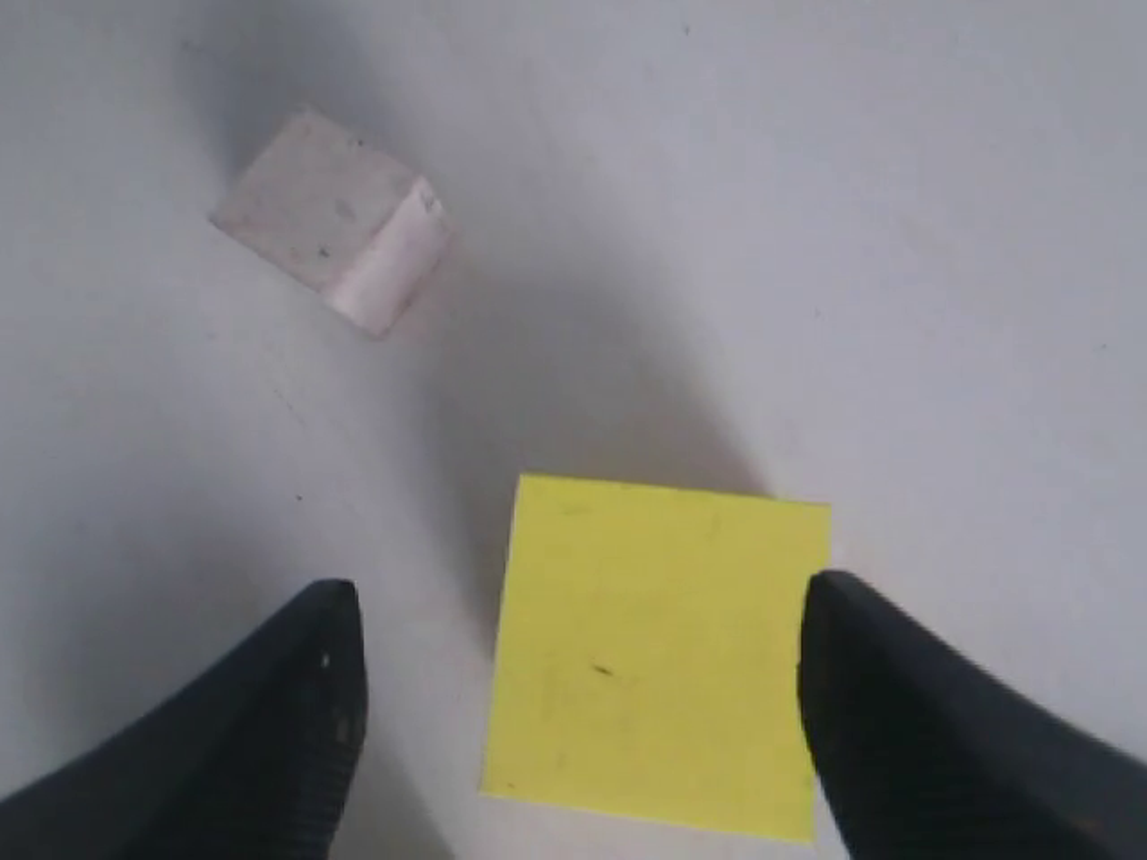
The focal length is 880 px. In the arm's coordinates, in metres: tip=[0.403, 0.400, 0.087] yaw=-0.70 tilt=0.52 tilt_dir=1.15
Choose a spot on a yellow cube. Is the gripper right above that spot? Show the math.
Yellow cube: at (656, 653)
Where the gripper would land: (612, 608)
Offset right in the picture ≈ 0.009 m
Offset up in the picture ≈ -0.008 m
Picture right, in the arm's axes = (cos(yaw), sin(yaw)) = (cos(-0.70), sin(-0.70)) = (0.765, -0.644)
Picture up, in the arm's axes = (-sin(yaw), cos(yaw)) = (0.644, 0.765)
Move = offset right × picture right + offset up × picture up = 0.009 × (0.765, -0.644) + (-0.008) × (0.644, 0.765) = (0.002, -0.012) m
New position = tip + move = (0.403, 0.400) + (0.002, -0.012) = (0.405, 0.388) m
Distance to move = √(0.002² + (-0.012)²) = 0.012 m
Lined up (within 0.02 m)? 0.012 < 0.02, so yes
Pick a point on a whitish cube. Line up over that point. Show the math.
Whitish cube: at (332, 217)
Where the gripper would land: (612, 608)
Offset right in the picture ≈ -0.074 m
Offset up in the picture ≈ 0.092 m
Picture right, in the arm's axes = (cos(yaw), sin(yaw)) = (cos(-0.70), sin(-0.70)) = (0.765, -0.644)
Picture up, in the arm's axes = (-sin(yaw), cos(yaw)) = (0.644, 0.765)
Move = offset right × picture right + offset up × picture up = -0.074 × (0.765, -0.644) + 0.092 × (0.644, 0.765) = (0.003, 0.118) m
New position = tip + move = (0.403, 0.400) + (0.003, 0.118) = (0.406, 0.518) m
Distance to move = √(0.003² + 0.118²) = 0.118 m
Lined up before moving (within 0.02 m)? 0.118 ≥ 0.02, so no
